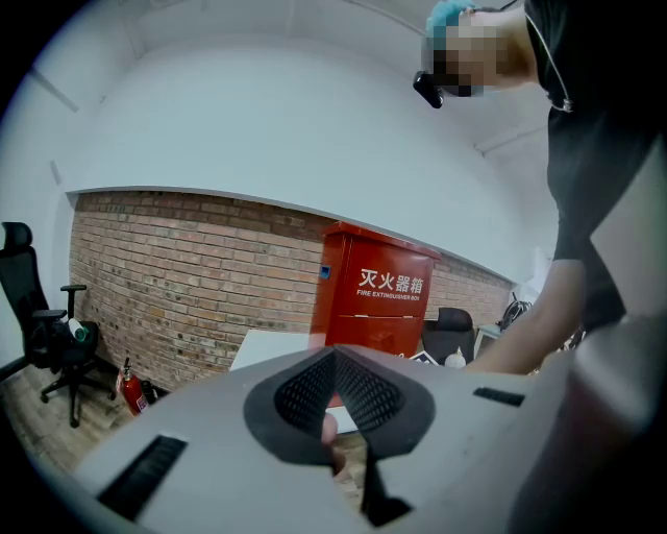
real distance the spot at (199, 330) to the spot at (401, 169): 154.9cm
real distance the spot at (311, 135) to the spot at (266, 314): 100.6cm
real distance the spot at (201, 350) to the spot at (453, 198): 204.6cm
